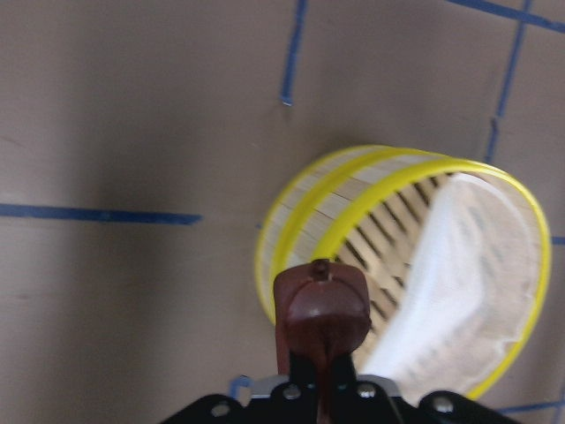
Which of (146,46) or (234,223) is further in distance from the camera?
(234,223)

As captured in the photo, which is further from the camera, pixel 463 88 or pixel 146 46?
pixel 463 88

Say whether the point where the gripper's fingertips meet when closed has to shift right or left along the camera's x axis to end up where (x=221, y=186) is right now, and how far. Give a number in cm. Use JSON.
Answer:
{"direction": "left", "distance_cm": 6.8}

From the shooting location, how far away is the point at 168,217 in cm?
35.3

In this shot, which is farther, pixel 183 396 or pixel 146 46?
pixel 183 396

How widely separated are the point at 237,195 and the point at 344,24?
17.7 centimetres

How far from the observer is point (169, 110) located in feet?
1.109

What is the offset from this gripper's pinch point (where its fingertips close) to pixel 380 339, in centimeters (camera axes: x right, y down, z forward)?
(6.3, 4.2, 16.4)

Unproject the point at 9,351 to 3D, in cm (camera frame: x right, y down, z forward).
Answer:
(-23.1, 11.5, 34.2)

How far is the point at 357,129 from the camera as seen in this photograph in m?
0.378

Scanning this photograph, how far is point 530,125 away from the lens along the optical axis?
16.66 inches

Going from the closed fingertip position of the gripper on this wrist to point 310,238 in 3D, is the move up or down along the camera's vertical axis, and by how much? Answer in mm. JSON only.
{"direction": "up", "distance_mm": 39}

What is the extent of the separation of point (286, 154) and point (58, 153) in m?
0.186

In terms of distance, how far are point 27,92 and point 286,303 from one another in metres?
0.290

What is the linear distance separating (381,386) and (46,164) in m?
0.311

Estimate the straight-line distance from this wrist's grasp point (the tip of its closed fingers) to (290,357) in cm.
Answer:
2.5

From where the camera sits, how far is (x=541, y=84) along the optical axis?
0.417 meters

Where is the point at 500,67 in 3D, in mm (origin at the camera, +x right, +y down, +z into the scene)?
(212, -144, 402)

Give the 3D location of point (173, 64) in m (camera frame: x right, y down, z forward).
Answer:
(-0.090, -0.121, 0.332)

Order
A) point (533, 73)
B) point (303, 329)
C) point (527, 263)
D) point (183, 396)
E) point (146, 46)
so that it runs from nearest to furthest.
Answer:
point (303, 329) → point (146, 46) → point (527, 263) → point (183, 396) → point (533, 73)

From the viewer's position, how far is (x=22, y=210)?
0.325 m

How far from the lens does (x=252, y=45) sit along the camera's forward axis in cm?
34.4

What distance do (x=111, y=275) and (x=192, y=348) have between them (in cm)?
10.1

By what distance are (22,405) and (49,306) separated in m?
0.094

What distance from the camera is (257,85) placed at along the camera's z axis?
1.150ft

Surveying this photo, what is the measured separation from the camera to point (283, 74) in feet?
1.160

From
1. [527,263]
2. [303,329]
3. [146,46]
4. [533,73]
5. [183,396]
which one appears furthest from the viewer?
[533,73]
